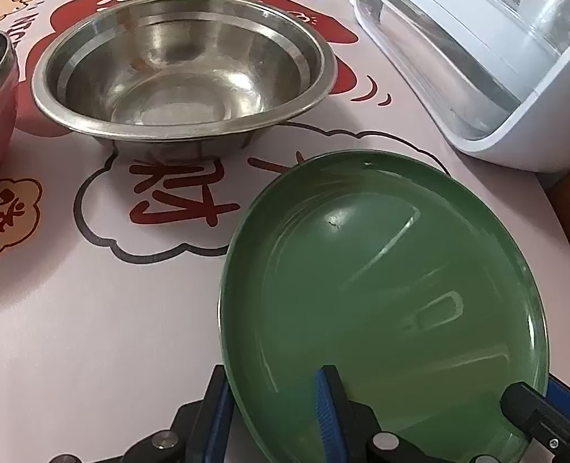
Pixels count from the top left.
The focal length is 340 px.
- I'd like the distance from the camera to the spot at pixel (48, 424).
- about 9.4 cm
- how far behind the spot at pixel (141, 372), depth-wise, is the spot at pixel (313, 262)?
- about 3.3 cm
- Report the point-to-point distance between the spot at pixel (4, 127) and the spot at pixel (313, 262).
- about 16.3 cm
- how far apart the spot at pixel (141, 372) and the spot at pixel (476, 147)
- about 23.9 cm
- What's the depth of the spot at pixel (209, 26) in this frame?
- about 18.9 cm
- The spot at pixel (113, 228) and the spot at pixel (476, 147): how much farther off is the second one?
- about 6.4 cm
- Taking depth into account, what's the distance between the spot at pixel (113, 228) and the spot at pixel (48, 424)?
- about 9.1 cm
